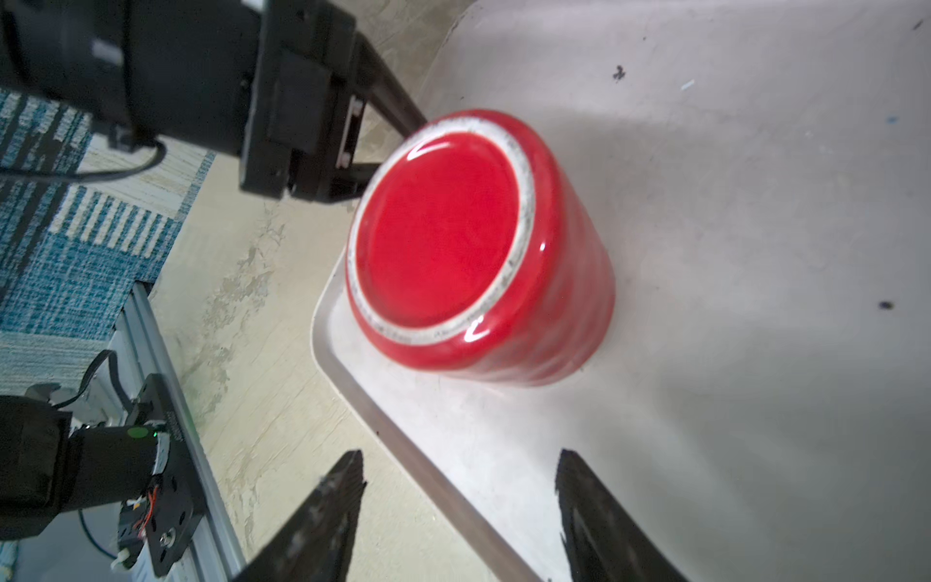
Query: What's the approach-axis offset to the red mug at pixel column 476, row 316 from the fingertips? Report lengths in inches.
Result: 0.5
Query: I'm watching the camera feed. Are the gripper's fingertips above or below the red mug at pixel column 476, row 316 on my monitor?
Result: below
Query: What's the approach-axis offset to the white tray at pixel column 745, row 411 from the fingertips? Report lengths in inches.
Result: 1.0
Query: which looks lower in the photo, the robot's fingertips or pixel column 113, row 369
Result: the robot's fingertips
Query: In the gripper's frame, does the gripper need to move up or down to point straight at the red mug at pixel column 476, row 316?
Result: up
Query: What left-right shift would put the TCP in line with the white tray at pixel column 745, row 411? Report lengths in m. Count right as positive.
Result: 0.103
